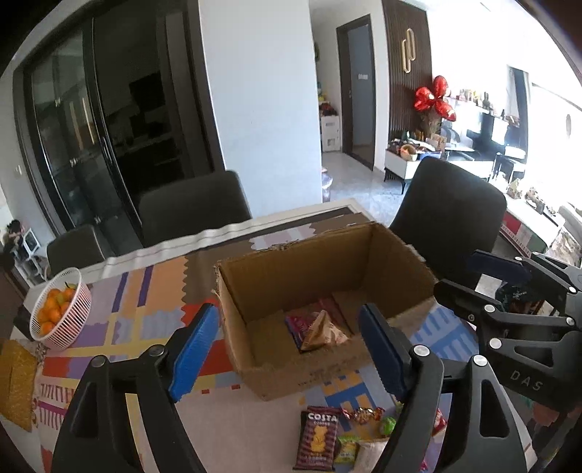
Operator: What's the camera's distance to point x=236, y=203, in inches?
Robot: 27.1 in
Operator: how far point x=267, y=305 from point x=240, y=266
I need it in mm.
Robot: 98 mm
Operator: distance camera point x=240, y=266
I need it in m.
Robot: 0.279 m
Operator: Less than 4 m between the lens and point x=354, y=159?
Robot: yep
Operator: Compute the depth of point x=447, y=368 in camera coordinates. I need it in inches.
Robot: 2.4 in
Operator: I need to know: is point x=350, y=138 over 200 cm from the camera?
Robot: yep
